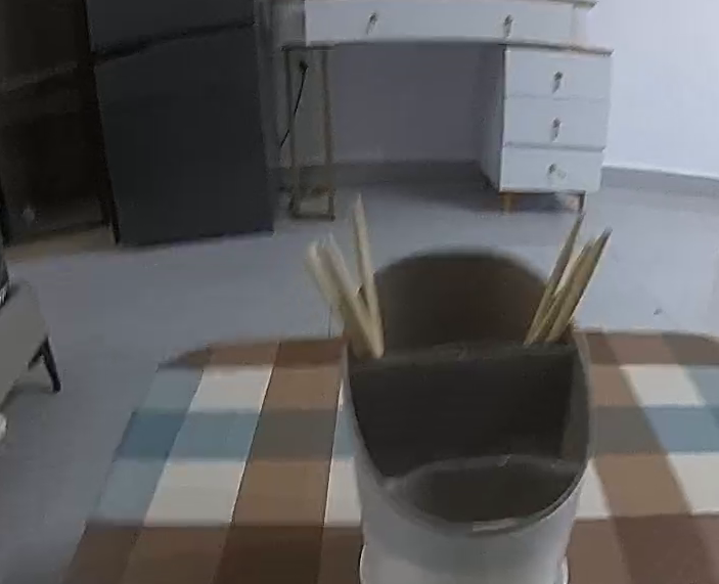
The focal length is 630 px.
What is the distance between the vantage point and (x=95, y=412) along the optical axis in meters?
1.127

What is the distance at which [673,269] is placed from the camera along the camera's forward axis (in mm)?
1649

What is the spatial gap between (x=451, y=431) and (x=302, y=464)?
17.8cm

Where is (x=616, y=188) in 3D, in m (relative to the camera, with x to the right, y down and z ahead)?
(1.007, -0.457, 2.378)

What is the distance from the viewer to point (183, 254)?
1.846 m

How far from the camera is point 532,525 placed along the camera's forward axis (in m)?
0.240

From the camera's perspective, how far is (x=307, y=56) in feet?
7.016

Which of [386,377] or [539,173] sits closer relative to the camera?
[386,377]

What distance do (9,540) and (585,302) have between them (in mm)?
1312

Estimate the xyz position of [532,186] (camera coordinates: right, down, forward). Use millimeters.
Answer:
(542, -355, 1966)

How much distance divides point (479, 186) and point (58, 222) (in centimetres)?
148.0

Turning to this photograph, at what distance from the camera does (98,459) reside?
0.997 m

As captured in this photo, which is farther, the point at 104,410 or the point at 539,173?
the point at 539,173

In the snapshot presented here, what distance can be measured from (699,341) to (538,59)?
142.1cm

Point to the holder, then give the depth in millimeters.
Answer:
(467, 504), 259 millimeters

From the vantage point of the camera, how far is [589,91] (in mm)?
1819

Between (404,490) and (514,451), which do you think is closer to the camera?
(404,490)

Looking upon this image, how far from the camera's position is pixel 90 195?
1.930 meters
